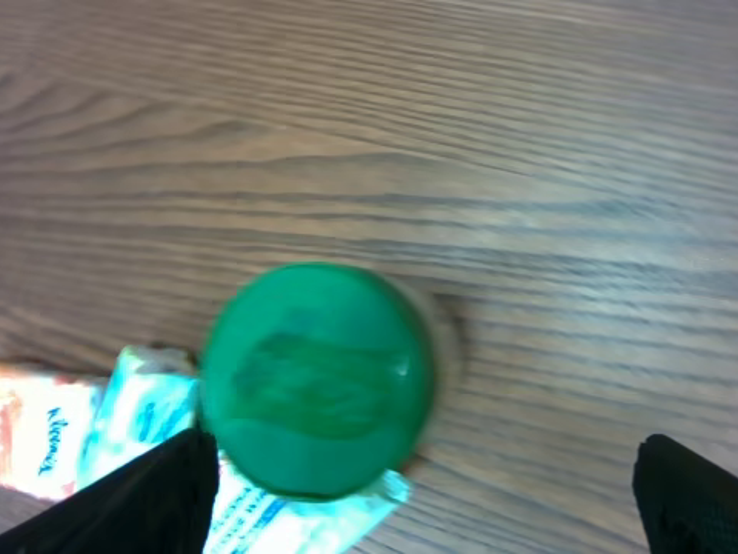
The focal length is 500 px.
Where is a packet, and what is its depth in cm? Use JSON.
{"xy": [25, 407], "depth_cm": 21.5}
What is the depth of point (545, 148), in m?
0.213
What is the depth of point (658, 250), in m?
0.201
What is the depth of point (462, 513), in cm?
20.6
